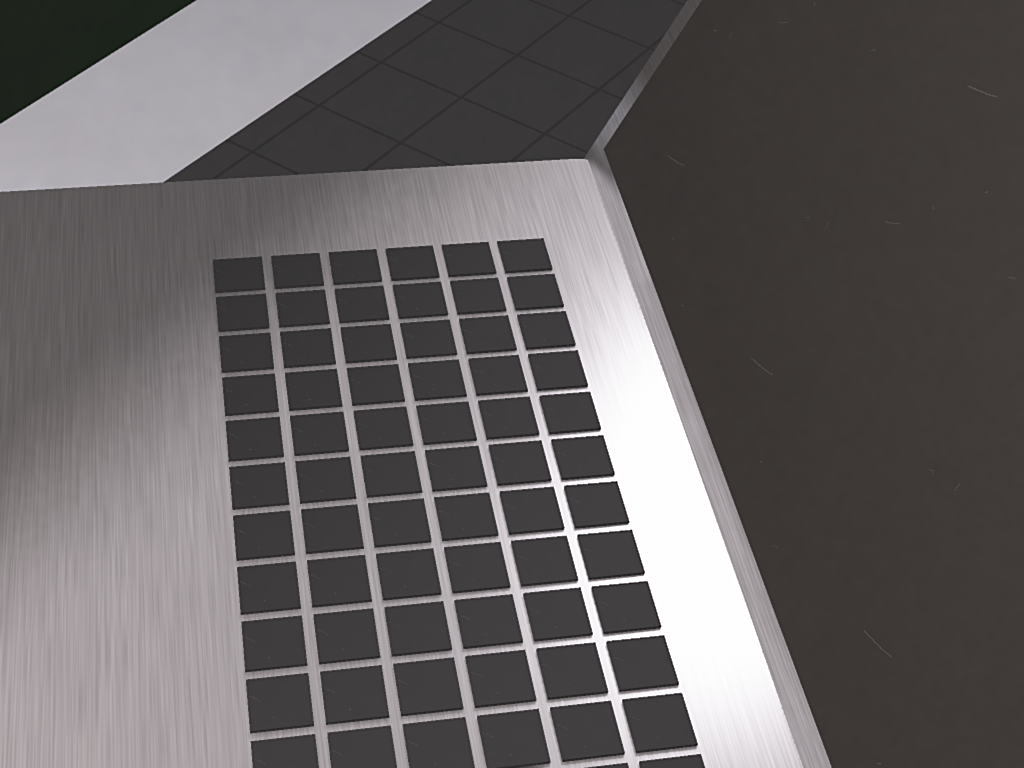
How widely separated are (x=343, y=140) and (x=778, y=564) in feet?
0.860

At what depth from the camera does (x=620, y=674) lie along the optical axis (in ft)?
1.439

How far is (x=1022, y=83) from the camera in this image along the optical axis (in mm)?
413

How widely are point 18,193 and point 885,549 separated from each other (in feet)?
1.059

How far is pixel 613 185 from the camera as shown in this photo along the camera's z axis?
1.919 ft

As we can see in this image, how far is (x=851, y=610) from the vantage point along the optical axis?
42.0 centimetres

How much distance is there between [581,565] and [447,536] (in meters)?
0.038

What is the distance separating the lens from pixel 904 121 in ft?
1.476

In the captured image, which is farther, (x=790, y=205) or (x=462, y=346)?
(x=462, y=346)

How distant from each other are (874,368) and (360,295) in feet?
0.593

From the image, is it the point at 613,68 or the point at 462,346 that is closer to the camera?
the point at 462,346

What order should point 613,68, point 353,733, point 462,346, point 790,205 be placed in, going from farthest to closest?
point 613,68 → point 462,346 → point 790,205 → point 353,733

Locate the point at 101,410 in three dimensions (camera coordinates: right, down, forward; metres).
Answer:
(-0.122, 0.008, 0.499)

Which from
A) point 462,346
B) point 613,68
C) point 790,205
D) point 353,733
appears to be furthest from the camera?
point 613,68

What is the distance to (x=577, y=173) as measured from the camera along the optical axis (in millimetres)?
600

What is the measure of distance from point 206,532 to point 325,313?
0.097 meters

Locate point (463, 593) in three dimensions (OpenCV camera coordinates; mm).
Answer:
(-13, 57, 457)

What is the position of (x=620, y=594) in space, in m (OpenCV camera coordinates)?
(0.030, 0.057, 0.458)

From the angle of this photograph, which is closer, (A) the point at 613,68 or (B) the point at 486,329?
(B) the point at 486,329

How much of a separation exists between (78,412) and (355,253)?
0.110m

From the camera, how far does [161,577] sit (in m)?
0.454

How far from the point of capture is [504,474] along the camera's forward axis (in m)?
0.489

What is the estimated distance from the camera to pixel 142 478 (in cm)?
48.0
